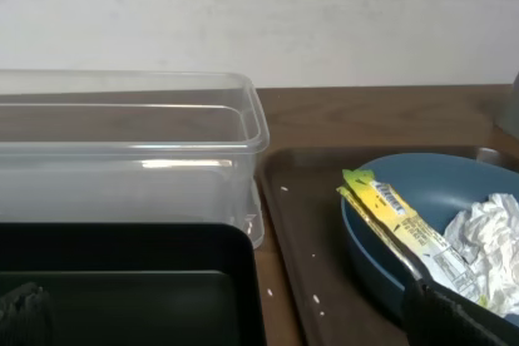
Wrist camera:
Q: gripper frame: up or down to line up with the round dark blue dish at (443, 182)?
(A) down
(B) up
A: (A)
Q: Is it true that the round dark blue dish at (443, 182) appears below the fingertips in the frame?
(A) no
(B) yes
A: (A)
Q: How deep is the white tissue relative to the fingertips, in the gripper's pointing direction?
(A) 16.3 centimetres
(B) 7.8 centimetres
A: (A)
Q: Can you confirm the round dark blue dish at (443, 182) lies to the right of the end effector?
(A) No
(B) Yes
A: (B)
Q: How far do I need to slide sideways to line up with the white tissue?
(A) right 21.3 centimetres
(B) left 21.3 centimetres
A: (A)
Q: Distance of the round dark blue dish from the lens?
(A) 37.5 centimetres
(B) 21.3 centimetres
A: (A)
